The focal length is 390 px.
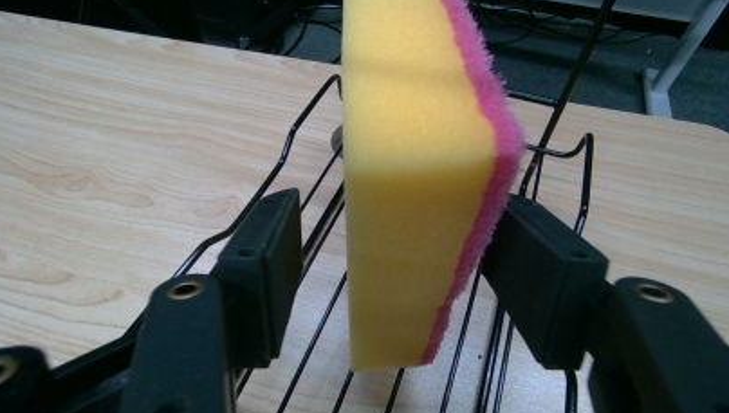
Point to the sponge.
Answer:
[414,172]

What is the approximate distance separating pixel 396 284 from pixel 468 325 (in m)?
0.12

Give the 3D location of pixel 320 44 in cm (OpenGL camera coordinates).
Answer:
(-17.8, 65.3, -157.0)

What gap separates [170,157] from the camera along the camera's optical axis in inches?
10.58

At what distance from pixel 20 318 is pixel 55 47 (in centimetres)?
29.0

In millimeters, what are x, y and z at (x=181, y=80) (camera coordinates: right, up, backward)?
(-153, 106, -326)

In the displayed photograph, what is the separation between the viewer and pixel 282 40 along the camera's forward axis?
1560 mm

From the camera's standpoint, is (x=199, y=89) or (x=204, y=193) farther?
(x=199, y=89)

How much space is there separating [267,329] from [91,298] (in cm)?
18.1

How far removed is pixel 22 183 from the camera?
256 millimetres

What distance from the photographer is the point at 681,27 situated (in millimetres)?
1567

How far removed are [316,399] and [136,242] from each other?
0.456ft

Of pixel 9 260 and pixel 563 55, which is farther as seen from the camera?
pixel 563 55

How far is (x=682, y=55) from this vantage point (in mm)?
1276

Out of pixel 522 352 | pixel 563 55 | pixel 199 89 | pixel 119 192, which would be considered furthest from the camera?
pixel 563 55

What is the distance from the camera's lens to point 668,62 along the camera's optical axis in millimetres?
1319

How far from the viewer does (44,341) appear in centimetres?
19.0

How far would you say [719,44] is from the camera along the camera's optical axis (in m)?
1.66
